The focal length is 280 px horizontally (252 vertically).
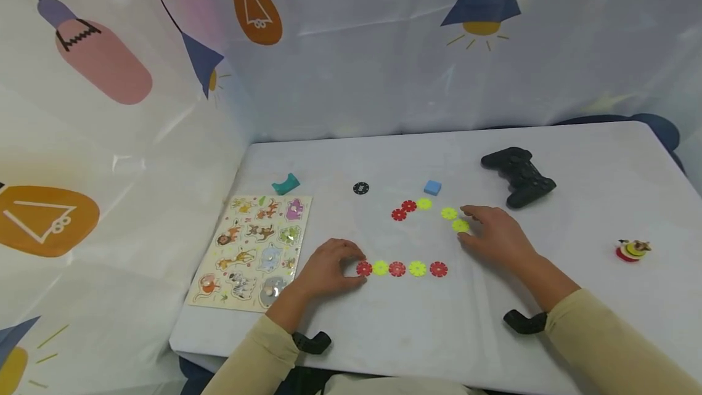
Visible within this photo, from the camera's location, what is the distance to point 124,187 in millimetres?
447

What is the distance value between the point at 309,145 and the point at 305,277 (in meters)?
0.466

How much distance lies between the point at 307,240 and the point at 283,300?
0.175 metres

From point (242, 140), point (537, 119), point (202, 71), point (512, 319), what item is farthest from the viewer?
point (242, 140)

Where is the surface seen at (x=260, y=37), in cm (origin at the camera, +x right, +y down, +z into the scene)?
(-18.5, -36.1, 56.7)

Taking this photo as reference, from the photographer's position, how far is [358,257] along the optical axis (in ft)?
1.850

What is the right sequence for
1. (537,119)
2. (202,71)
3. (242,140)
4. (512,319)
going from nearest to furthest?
(512,319)
(202,71)
(537,119)
(242,140)

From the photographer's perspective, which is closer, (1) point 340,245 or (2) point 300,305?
(2) point 300,305

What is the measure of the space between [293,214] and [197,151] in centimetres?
25.4

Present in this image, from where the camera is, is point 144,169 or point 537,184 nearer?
point 144,169

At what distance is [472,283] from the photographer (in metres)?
0.520

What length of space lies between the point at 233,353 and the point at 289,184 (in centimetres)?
41.3

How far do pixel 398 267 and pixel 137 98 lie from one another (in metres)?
0.556

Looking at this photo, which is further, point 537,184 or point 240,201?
point 240,201

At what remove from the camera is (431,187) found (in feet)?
2.101

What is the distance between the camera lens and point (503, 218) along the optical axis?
49.4 centimetres

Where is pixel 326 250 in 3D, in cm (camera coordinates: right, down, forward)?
(-4.7, 10.9, 52.3)

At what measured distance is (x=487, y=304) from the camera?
1.623 feet

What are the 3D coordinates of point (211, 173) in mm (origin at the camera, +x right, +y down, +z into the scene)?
(-321, -61, 641)

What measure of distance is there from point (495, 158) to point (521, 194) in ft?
0.352

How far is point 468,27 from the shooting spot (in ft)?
1.735

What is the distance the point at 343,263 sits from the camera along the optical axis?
1.877 ft

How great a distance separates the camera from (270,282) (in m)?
0.578
